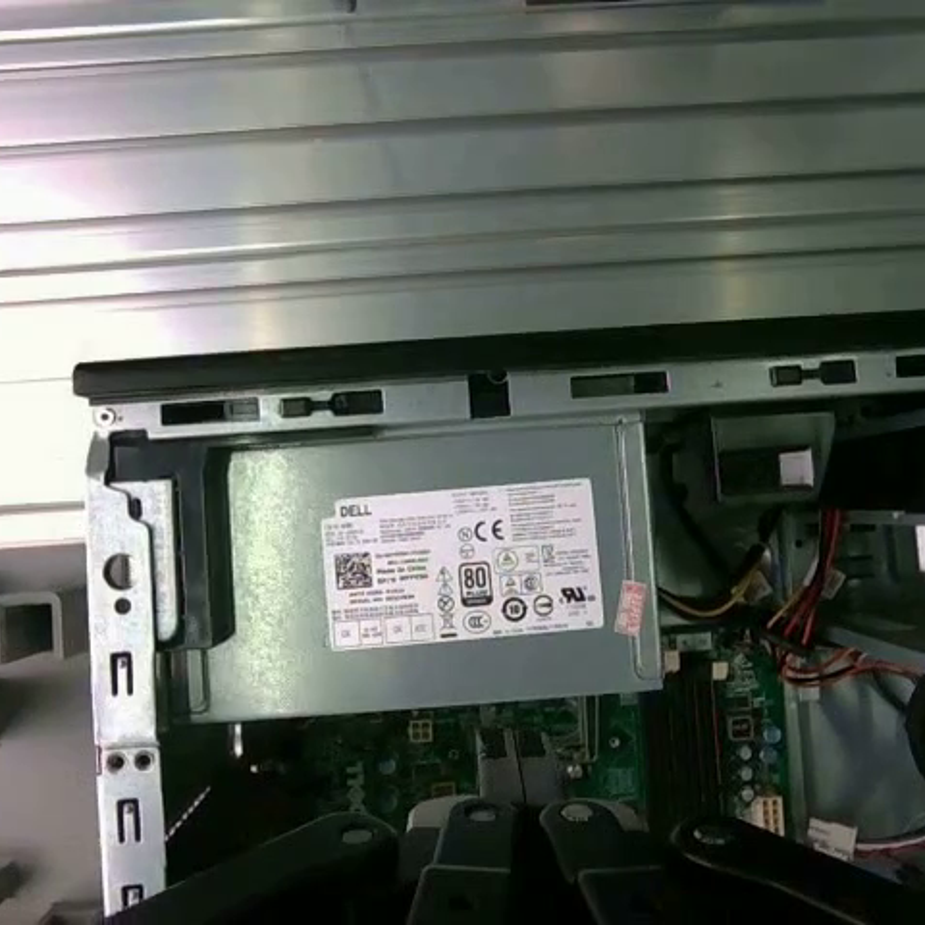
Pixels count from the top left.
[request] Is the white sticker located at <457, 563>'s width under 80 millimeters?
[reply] yes
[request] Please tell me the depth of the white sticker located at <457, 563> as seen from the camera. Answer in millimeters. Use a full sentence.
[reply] The white sticker located at <457, 563> has a depth from the camera of 216 millimeters.
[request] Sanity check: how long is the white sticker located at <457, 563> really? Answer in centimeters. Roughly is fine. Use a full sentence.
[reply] At full length, the white sticker located at <457, 563> measures close to 8 centimeters.
